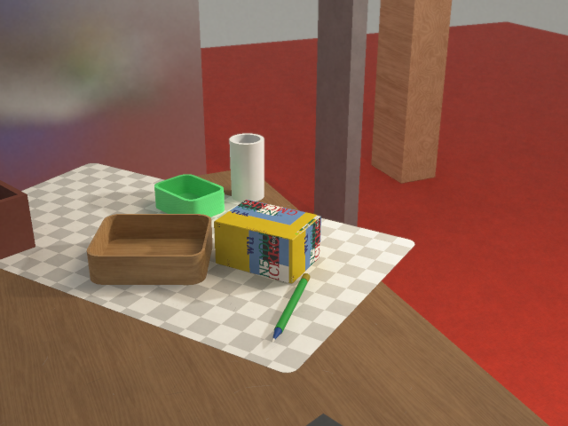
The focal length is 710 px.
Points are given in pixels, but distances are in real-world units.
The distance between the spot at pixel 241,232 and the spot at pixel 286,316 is 0.129 meters.
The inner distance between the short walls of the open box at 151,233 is 0.128 meters.
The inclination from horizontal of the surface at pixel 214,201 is 90°.
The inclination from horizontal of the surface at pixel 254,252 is 90°.
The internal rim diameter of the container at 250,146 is 0.039 meters.
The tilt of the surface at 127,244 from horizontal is 0°.
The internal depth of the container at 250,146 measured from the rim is 0.082 meters.
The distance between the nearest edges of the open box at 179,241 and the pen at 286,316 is 0.108 meters.
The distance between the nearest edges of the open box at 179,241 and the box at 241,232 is 0.008 meters.
